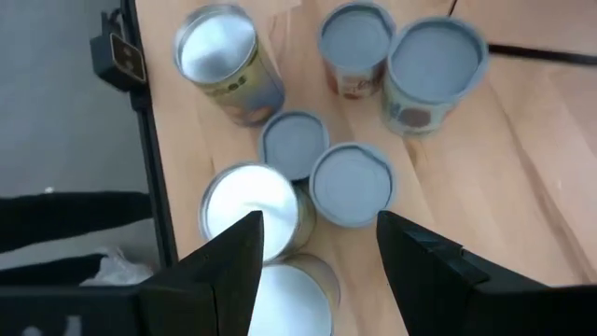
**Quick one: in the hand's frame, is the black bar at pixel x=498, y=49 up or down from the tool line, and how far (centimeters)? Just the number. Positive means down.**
-6.3

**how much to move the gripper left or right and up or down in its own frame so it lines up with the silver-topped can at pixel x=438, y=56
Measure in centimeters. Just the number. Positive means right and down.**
+9.0, -5.6

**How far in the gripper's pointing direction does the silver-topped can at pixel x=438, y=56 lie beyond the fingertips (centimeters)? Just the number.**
13.3

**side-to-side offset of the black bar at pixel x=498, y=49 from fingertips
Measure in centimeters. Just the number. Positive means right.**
+17.9

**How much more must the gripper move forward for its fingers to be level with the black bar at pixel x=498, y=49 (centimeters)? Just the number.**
20.9

